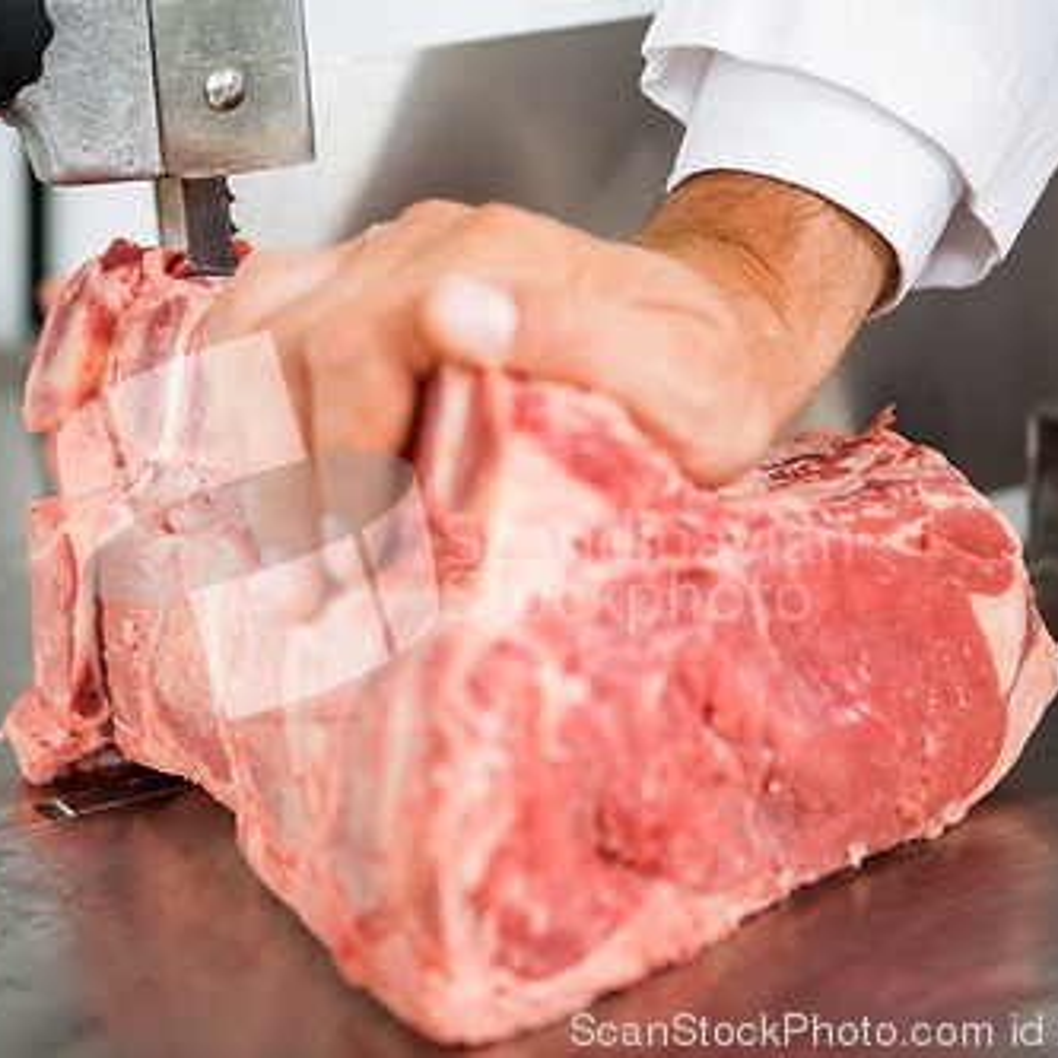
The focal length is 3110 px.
Input: So how far away from us is the large beef cut in this picture?
Output: It's roughly 88.0 cm from the lens.
